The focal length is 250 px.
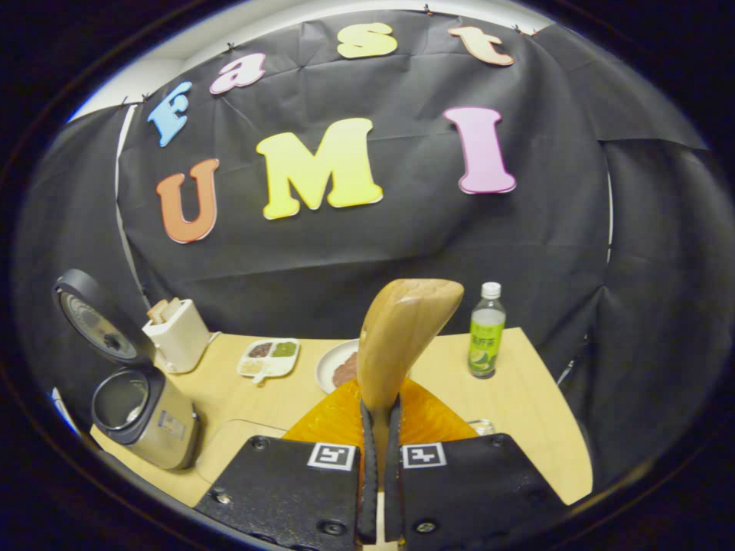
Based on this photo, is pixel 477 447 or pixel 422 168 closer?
pixel 477 447

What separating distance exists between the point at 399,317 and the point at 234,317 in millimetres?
888

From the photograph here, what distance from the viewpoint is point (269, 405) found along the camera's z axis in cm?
42.8

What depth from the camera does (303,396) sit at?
0.45 metres

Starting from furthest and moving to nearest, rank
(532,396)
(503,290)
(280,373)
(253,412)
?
1. (503,290)
2. (280,373)
3. (253,412)
4. (532,396)

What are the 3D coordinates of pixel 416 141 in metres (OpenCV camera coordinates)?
(0.135, -0.431, 0.587)

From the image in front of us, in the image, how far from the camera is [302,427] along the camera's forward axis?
0.08 metres

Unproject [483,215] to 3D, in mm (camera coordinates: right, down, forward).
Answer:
(326, -195, 622)

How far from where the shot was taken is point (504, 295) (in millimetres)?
681

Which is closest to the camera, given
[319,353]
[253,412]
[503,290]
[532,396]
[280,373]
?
[532,396]

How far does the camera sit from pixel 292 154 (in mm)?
636

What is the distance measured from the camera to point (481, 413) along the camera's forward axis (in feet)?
1.11

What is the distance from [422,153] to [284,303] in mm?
674

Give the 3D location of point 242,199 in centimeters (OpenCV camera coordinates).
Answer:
(-40.0, -27.5, 67.5)

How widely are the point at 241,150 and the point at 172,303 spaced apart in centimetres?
58.2

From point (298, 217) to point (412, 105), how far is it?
0.52 meters

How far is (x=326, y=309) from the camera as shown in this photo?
0.78m

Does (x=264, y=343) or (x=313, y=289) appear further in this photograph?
(x=313, y=289)

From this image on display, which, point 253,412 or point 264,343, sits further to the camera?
point 264,343

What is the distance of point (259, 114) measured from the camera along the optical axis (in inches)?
22.47

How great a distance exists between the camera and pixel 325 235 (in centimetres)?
70.5

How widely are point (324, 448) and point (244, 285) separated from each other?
805mm

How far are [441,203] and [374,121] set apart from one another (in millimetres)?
344
